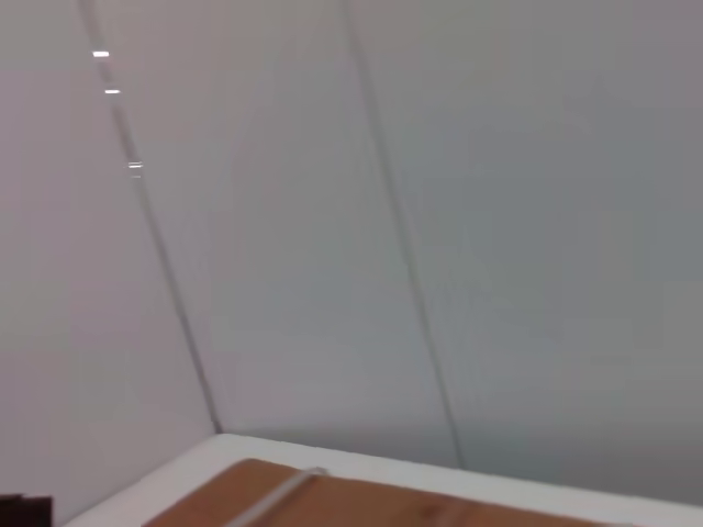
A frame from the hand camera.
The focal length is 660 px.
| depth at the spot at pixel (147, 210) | 40.6 in. |
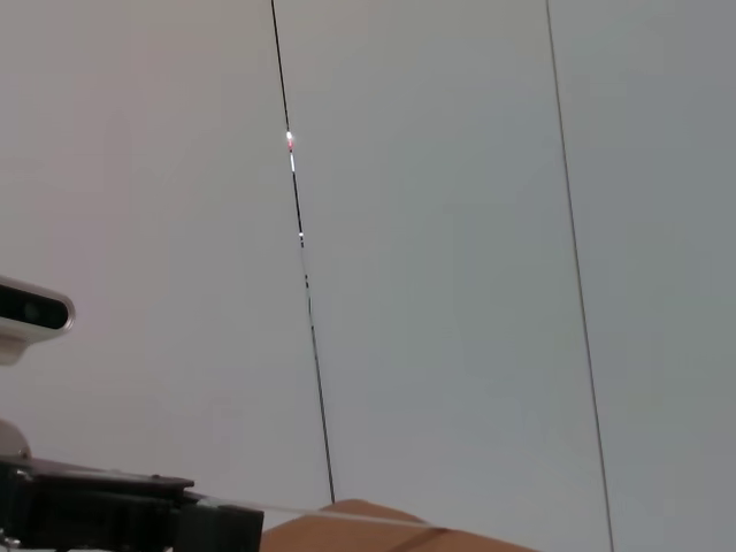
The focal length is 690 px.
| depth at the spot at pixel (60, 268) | 33.5 in. |
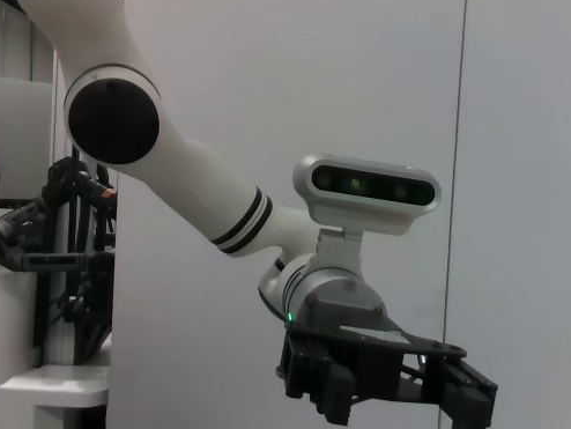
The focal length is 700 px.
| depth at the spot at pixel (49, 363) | 43.1 in. |
